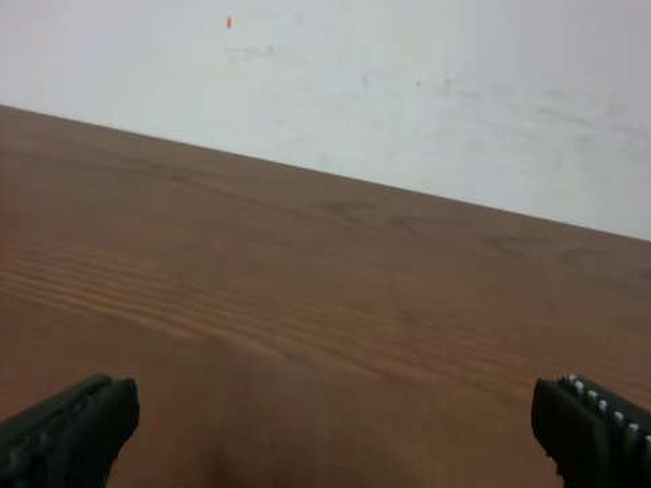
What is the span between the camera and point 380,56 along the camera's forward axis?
0.554 metres

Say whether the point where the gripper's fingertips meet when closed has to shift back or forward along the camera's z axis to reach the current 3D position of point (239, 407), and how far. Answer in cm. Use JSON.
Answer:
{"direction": "forward", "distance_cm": 19.9}

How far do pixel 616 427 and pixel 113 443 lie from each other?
0.097 metres

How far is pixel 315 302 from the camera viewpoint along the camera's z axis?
0.395m

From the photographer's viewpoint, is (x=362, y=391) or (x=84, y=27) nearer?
(x=362, y=391)

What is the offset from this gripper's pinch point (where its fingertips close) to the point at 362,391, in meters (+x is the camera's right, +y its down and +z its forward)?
(0.026, 0.073, 0.225)

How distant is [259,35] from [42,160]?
30.9 centimetres

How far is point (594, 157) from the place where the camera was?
1.888 feet

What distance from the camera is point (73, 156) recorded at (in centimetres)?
56.7

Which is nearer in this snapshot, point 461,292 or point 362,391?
point 362,391

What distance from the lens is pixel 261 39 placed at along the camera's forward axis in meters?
0.566

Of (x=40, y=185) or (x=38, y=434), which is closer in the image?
(x=38, y=434)

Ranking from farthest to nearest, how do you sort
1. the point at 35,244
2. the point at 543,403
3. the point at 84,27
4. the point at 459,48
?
the point at 84,27, the point at 459,48, the point at 35,244, the point at 543,403

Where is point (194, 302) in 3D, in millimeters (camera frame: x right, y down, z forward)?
(-110, 50, 373)

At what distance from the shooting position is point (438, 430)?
0.301 meters

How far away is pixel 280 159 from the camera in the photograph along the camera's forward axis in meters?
0.644

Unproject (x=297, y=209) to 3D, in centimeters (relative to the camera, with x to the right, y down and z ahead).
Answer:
(-3.3, -4.2, 54.0)

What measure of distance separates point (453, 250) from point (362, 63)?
10.40 inches

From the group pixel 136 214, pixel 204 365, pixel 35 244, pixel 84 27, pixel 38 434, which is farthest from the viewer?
pixel 84 27

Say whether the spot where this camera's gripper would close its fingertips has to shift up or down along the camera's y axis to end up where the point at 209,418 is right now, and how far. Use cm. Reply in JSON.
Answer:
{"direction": "down", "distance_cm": 7.8}

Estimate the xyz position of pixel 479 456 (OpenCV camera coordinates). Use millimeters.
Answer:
(103, 141, 288)

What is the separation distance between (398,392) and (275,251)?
197 mm

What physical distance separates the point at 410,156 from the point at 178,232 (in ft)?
1.084

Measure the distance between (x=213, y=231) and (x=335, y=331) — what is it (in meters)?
0.184

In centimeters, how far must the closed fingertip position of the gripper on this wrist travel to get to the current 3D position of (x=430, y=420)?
24.1

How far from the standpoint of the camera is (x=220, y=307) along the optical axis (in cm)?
37.4

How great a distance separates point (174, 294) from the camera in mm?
378
